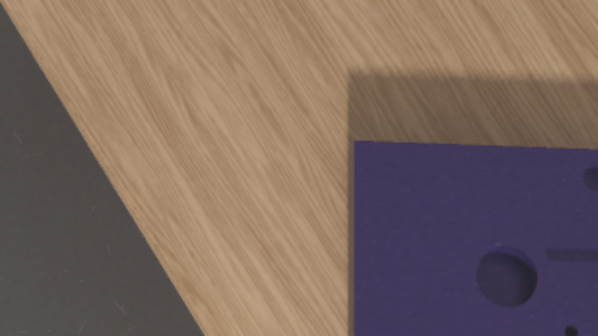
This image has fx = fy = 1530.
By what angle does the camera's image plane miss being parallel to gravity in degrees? 74 deg
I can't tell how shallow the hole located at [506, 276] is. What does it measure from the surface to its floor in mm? 21 millimeters
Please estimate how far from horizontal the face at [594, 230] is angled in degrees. 0 deg
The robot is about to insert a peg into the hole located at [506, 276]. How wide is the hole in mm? 41 millimeters
